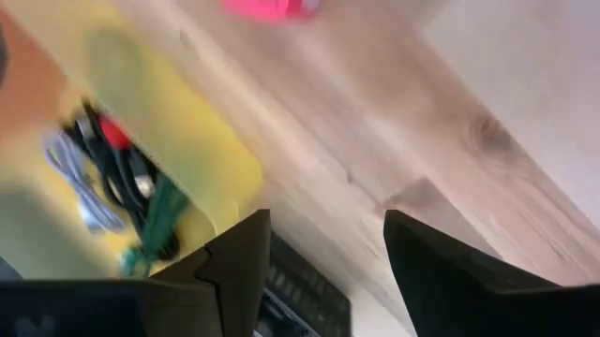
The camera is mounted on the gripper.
**Question:** is the spot at pixel (x=522, y=109) more distant from the lens than the spot at pixel (x=359, y=197)
**Answer:** no

**Question:** Please estimate how far the spot at pixel (x=316, y=84) lies from the spot at pixel (x=258, y=70).
**Answer:** 1.4 inches

**Question:** Distance between the spot at pixel (x=522, y=109) and the spot at pixel (x=41, y=161) please
**Answer:** 15.3 inches

**Question:** What's the distance between the spot at pixel (x=338, y=253) and the spot at pixel (x=407, y=241)?
**Answer:** 5.1 inches

